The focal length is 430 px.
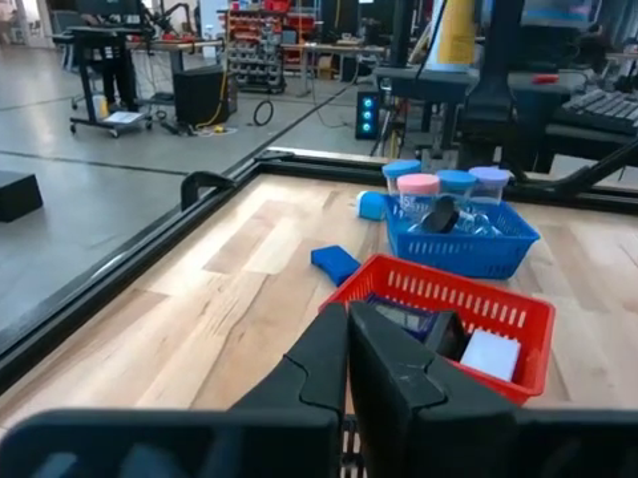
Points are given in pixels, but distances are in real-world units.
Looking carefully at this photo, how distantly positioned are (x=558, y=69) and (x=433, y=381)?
4.339 feet

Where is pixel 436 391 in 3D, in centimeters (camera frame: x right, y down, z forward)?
(1.7, 2.2, 6.2)

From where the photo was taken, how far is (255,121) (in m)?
4.79

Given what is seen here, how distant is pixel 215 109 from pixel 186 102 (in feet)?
1.04

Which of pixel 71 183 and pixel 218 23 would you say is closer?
pixel 71 183

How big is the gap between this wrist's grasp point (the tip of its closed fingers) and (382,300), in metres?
0.27

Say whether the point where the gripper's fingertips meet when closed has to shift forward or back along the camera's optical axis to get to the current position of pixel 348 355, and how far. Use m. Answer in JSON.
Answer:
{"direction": "back", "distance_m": 0.023}

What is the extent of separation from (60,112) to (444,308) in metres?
5.56

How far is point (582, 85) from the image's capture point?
1026 millimetres

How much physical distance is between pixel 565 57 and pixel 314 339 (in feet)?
4.30

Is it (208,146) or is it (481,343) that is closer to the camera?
(481,343)

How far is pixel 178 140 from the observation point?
405.1 cm

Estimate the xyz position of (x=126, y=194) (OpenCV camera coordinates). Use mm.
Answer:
(-1290, -299, 2850)

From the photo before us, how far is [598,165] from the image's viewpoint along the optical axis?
26.36 inches

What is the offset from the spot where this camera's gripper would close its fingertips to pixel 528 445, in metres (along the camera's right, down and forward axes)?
(0.010, -0.003, -0.074)

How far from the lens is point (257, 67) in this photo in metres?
5.37

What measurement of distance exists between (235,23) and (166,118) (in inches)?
60.23

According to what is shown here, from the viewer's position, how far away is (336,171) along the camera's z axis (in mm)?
749

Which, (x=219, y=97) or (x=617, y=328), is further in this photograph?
(x=219, y=97)

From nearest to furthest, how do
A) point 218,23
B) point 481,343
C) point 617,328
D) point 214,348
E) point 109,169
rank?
point 481,343 → point 214,348 → point 617,328 → point 109,169 → point 218,23

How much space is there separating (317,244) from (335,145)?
343.9 centimetres

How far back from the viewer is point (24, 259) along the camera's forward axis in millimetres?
2062

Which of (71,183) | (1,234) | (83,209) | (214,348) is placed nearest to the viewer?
(214,348)

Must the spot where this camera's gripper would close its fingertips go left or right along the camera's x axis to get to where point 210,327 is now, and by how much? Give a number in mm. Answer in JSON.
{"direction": "left", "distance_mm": 105}

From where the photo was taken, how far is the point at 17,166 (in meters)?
3.21

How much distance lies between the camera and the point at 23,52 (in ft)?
18.84

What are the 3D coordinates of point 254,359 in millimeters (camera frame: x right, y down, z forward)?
(-53, 98, 349)
